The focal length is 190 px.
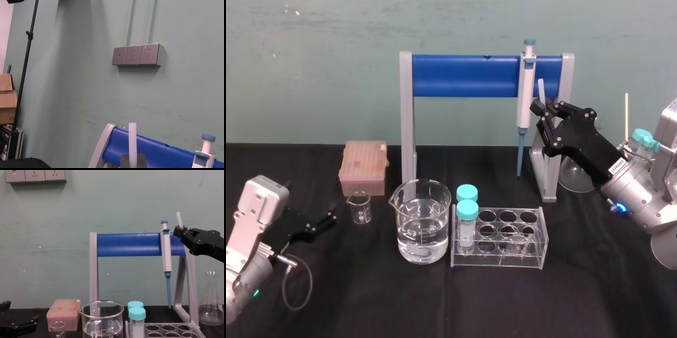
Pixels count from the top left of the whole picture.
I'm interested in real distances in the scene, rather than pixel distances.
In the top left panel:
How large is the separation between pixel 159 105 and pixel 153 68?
0.533 feet

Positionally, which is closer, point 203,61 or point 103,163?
point 103,163

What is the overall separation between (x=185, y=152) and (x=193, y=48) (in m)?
0.511

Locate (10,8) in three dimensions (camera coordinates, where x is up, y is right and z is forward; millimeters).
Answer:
(953, -1288, 2529)

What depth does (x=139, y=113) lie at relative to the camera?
84.3cm

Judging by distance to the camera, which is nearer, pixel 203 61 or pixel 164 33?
pixel 203 61

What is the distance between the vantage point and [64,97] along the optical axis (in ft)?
4.368

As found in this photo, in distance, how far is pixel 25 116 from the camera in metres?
1.775

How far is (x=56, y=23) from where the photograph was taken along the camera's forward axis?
1.588 metres

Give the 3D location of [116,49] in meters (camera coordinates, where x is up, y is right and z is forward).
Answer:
(0.172, 0.022, 0.976)

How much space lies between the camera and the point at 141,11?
36.68 inches

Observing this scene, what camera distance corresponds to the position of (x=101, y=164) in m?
0.394

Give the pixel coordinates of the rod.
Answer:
[133,149]

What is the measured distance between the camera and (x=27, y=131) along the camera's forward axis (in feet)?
5.602

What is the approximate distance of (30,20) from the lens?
6.784 ft

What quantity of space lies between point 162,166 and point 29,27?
83.04 inches

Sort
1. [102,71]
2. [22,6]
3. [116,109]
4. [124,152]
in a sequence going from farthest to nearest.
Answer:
1. [22,6]
2. [102,71]
3. [116,109]
4. [124,152]

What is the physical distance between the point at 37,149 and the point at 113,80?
955 mm
